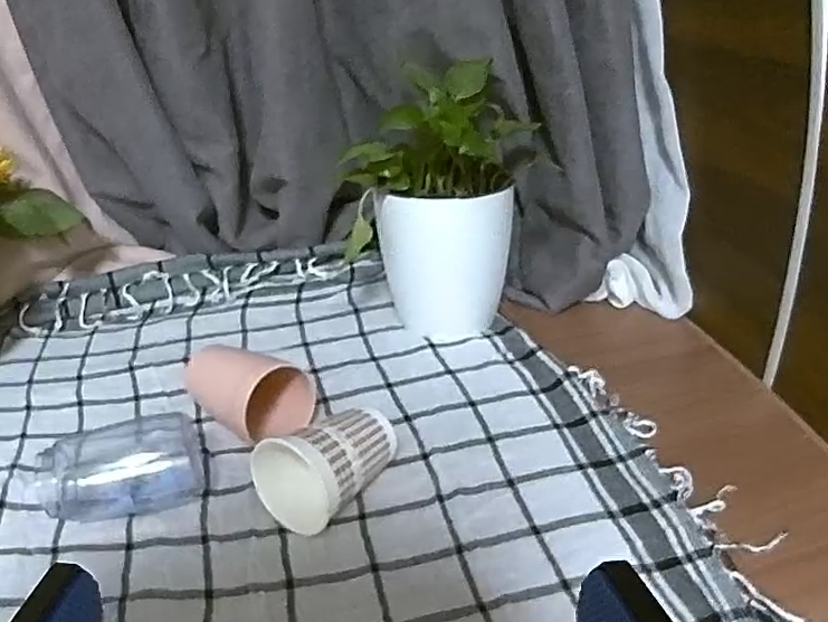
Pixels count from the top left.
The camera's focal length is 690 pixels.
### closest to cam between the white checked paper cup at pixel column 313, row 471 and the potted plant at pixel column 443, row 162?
the white checked paper cup

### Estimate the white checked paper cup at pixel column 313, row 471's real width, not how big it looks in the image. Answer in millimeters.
60 millimeters

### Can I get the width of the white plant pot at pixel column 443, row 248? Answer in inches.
4.8 inches

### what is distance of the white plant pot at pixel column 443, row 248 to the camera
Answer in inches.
25.0 inches

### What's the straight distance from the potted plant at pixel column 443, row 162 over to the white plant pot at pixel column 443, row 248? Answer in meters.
0.082 meters

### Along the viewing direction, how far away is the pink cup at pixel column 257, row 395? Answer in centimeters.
57.5 centimeters

